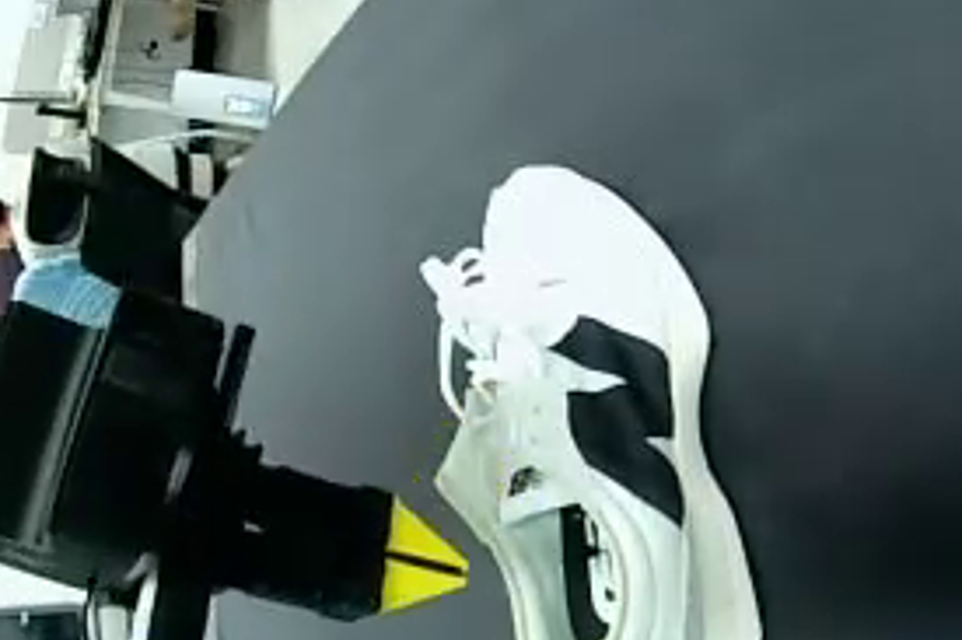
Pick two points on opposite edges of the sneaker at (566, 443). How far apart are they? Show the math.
Physical size ≈ 12.3 cm
Opposite edges: (442, 465), (694, 421)
Size in the image = √((694 - 442)² + (465 - 421)²) = 256 px
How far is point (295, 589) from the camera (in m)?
0.235
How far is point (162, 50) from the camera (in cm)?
311.0
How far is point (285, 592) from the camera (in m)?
0.235
